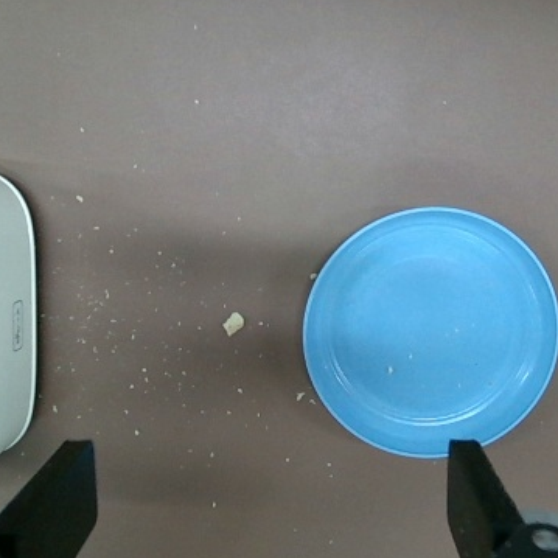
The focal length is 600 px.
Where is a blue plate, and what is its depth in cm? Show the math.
Pixel: (432, 328)
Edge pixels: (307, 368), (553, 295)
Size in the image = sqrt((553 - 307)**2 + (368 - 295)**2) = 257 px
True size ~ 19.9 cm
Distance = focal length * true size / size in the image = 600 * 19.9 / 257 = 46.5 cm
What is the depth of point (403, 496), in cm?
50.2
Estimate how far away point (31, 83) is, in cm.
46.9
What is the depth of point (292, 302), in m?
0.486
